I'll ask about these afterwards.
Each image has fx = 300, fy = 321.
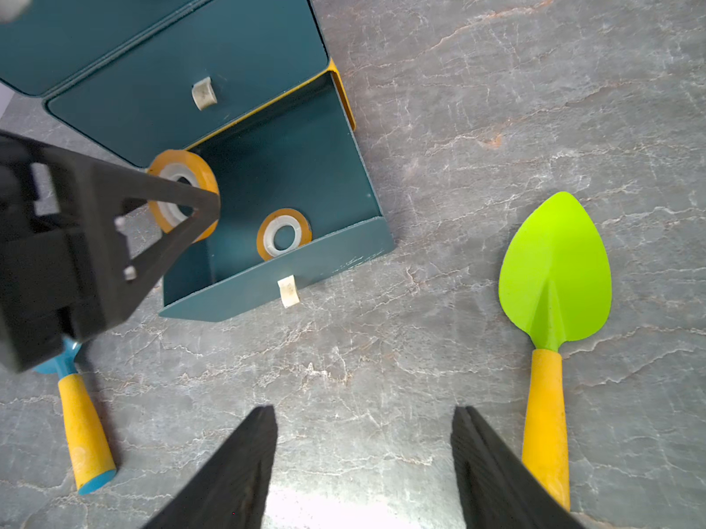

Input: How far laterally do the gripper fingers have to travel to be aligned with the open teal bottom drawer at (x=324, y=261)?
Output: left: 3.0 centimeters
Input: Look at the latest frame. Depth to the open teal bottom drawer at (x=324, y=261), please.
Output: about 23.6 centimeters
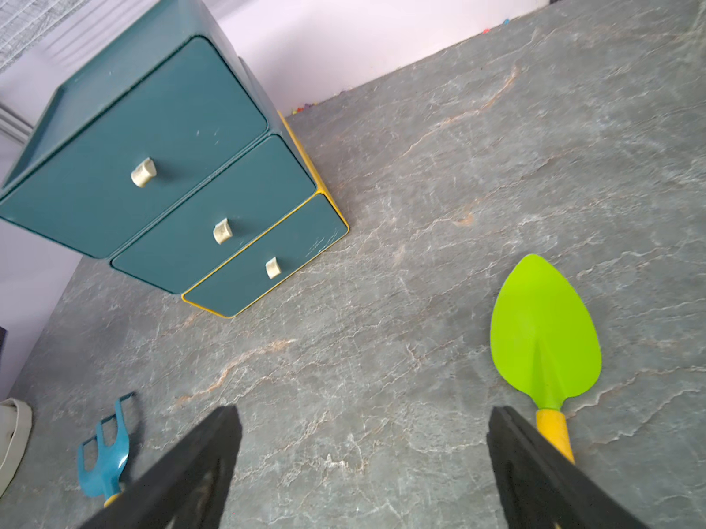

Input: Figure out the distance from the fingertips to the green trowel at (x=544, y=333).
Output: about 19.7 centimeters
